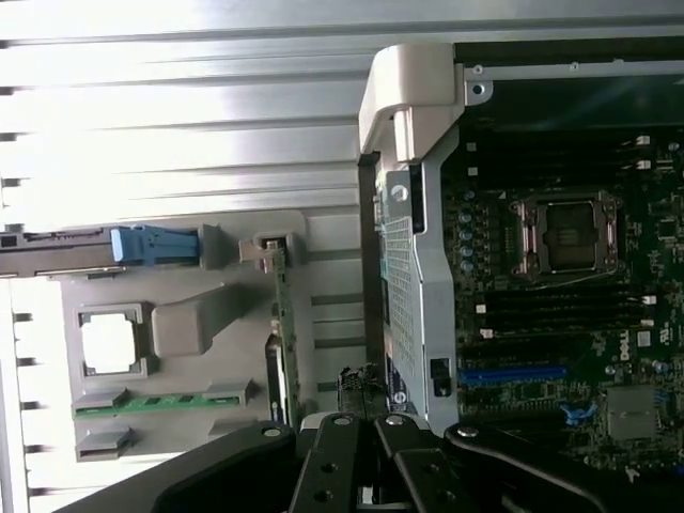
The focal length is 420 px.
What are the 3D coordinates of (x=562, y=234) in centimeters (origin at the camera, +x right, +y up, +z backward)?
(19.2, 2.3, -36.2)

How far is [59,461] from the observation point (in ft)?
1.243

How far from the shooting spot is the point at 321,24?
0.370 m

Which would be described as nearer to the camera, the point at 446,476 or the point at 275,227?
the point at 446,476

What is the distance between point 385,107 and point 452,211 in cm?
16.6

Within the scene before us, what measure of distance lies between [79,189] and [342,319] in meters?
0.261

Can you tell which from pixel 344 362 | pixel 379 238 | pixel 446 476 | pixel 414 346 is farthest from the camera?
pixel 344 362

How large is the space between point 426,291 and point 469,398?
201mm

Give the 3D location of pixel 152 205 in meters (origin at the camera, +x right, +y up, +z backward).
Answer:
(-0.168, 0.050, -0.372)

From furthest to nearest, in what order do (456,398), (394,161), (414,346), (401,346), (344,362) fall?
(344,362), (394,161), (401,346), (414,346), (456,398)

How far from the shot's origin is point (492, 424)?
0.369 m

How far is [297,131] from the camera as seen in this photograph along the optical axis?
14.72 inches

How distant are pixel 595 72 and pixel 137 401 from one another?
1.324ft

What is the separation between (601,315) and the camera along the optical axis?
0.365m

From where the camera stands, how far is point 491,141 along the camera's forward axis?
1.162 ft

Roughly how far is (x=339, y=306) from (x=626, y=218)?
10.44 inches

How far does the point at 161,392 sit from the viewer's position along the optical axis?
37.1 centimetres

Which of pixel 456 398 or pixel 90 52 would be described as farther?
pixel 90 52

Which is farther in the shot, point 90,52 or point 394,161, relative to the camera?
point 90,52

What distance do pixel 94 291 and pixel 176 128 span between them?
0.160 metres

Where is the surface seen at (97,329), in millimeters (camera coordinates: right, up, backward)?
(-205, -58, -352)

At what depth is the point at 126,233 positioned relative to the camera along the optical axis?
0.701 feet

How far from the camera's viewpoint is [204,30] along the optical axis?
1.209 feet
